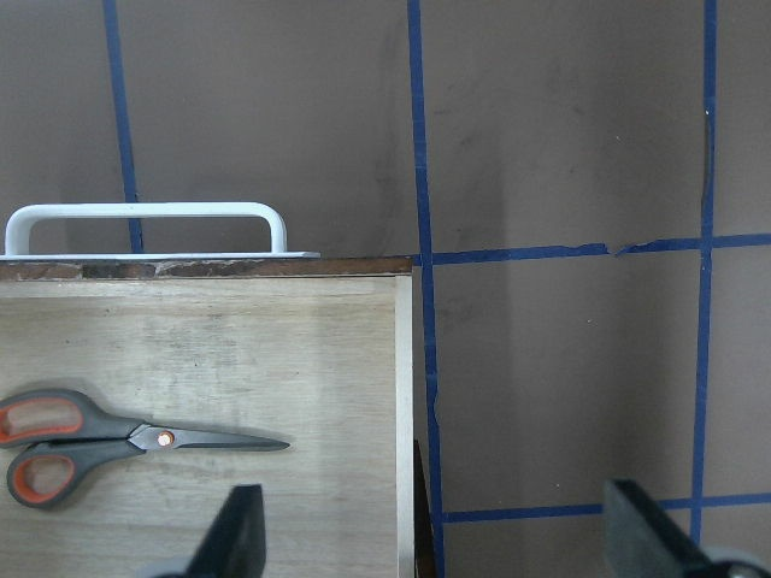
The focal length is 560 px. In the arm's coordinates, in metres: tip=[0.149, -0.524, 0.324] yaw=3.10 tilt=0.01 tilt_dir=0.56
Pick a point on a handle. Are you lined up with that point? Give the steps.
Handle: at (41, 414)
Spot straight below the gripper: (412, 359)
Error right in the image ≈ -0.243 m
Error up in the image ≈ -0.040 m
Image right, in the arm's axes = (cos(yaw), sin(yaw)) = (cos(3.10), sin(3.10)) = (-0.999, 0.042)
Image up, in the arm's axes = (-sin(yaw), cos(yaw)) = (-0.042, -0.999)
Move = error right × image right + error up × image up = -0.243 × (-0.999, 0.042) + (-0.040) × (-0.042, -0.999) = (0.244, 0.030) m
Target = tip + move = (0.149, -0.524) + (0.244, 0.030) = (0.393, -0.494) m
Length of the move = √(0.244² + 0.030²) = 0.246 m
Lined up (within 0.02 m)? 0.246 ≥ 0.02, so no
